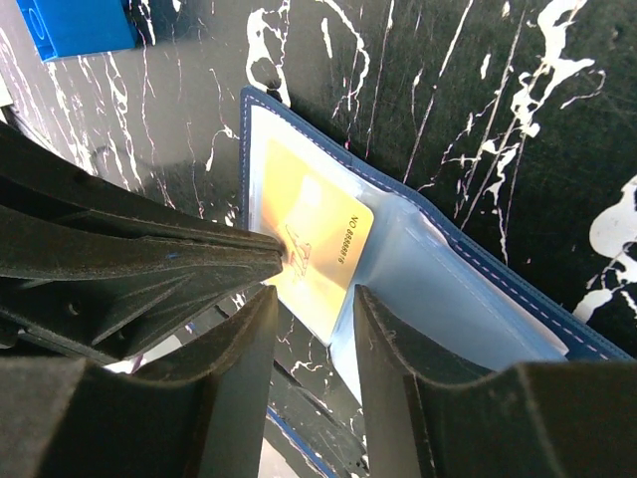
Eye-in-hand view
To be placed on the small blue cube near (x=65, y=27), does the card holder near (x=434, y=278) have to go down or up in the frame?
Answer:
Up
Getting the small blue cube near (x=65, y=27) to the card holder near (x=434, y=278) means moving it which way on screen, right or left?
Answer:
Right
i need to know: does the small blue cube near (x=65, y=27) go farther from the camera or closer to the camera when it's moved to the card holder near (x=434, y=278)?
Answer:
Closer
